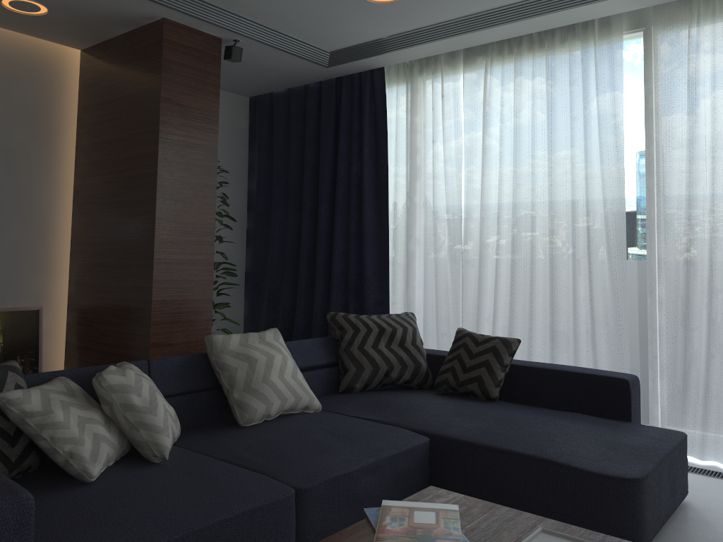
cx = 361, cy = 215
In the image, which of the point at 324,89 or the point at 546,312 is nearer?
the point at 546,312

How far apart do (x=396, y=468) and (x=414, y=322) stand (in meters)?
1.40

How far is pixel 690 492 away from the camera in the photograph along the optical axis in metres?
2.90

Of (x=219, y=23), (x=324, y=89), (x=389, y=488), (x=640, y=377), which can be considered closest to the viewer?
(x=389, y=488)

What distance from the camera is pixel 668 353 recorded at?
3493 mm

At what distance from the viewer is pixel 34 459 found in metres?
2.10

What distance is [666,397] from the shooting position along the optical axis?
3478 millimetres

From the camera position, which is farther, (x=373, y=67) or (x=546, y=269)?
(x=373, y=67)

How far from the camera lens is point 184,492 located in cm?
195

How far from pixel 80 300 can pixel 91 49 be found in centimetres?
179

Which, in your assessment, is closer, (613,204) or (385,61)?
(613,204)

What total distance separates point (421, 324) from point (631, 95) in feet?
6.93

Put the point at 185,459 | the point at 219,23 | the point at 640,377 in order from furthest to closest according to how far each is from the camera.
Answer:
the point at 219,23 > the point at 640,377 > the point at 185,459

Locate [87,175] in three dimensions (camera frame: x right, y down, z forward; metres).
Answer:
(-1.91, -0.28, 4.36)

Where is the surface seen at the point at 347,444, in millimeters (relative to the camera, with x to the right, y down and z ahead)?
(-55, 920, 2506)

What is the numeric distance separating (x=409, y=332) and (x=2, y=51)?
3326mm

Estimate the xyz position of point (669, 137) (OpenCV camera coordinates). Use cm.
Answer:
(175, -44, 355)

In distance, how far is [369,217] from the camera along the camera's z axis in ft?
15.9

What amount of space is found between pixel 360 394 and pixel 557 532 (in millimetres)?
1874

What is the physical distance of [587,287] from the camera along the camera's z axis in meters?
3.85

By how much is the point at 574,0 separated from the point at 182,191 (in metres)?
2.62

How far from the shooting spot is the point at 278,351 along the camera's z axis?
3001mm

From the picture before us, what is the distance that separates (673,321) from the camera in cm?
350
